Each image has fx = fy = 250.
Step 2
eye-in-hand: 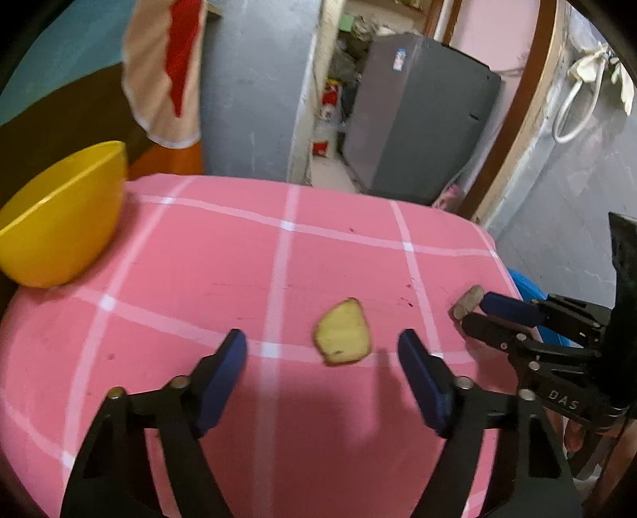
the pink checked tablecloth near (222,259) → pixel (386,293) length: 11.5 centimeters.
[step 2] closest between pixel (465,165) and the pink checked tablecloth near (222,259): The pink checked tablecloth near (222,259).
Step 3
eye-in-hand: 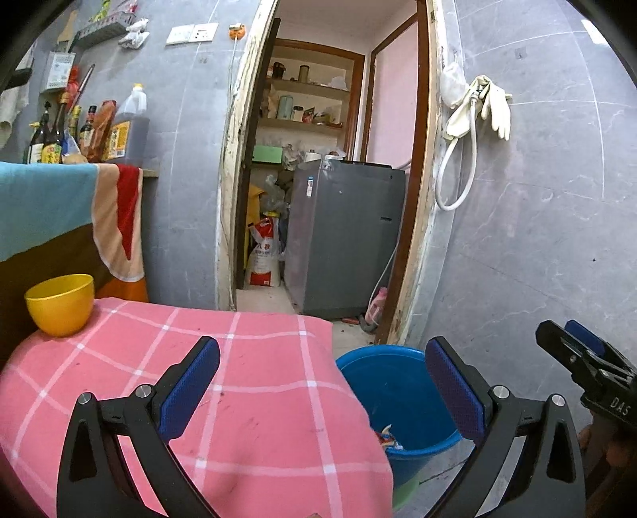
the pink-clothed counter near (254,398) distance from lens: 22.3 centimeters.
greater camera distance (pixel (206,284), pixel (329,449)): Pixel (206,284).
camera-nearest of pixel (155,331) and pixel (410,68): Pixel (155,331).
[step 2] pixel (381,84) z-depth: 84.8 centimeters.
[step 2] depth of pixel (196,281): 13.7 centimeters.
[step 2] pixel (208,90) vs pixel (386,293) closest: Pixel (386,293).
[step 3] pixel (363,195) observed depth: 115.3 centimeters.
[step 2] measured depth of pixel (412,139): 88.0 centimeters.
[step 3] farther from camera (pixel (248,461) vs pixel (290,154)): Pixel (290,154).
